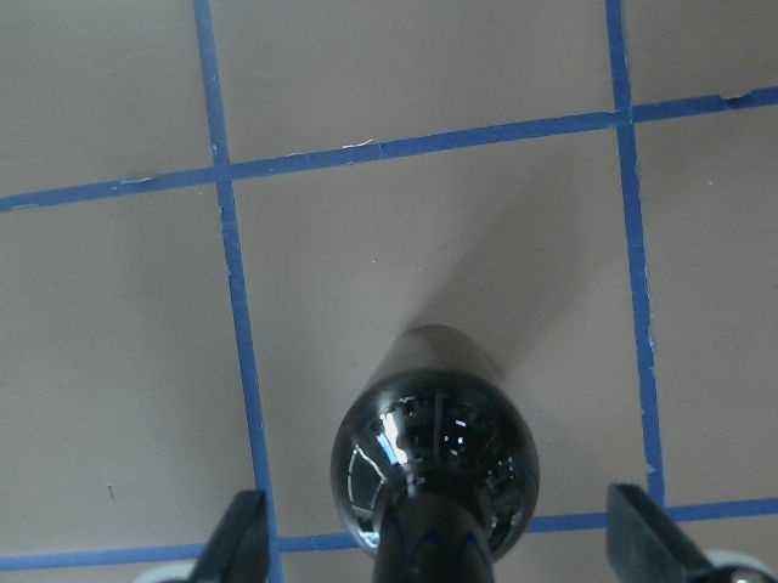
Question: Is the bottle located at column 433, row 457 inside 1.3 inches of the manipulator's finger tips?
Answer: yes

